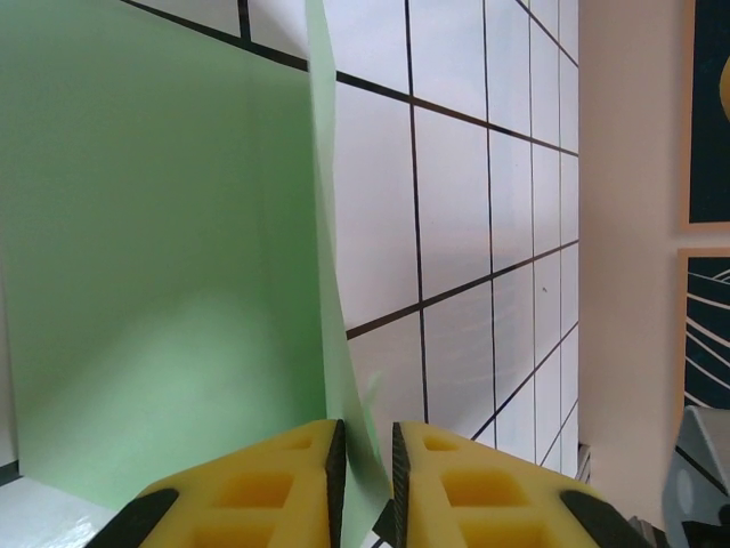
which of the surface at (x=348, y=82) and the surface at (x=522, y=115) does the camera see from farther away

the surface at (x=522, y=115)

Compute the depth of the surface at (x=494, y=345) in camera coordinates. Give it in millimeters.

about 317 mm

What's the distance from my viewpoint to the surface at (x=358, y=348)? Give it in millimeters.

about 187 mm

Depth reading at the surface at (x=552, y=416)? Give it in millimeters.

about 463 mm

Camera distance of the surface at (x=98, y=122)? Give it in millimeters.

about 103 mm

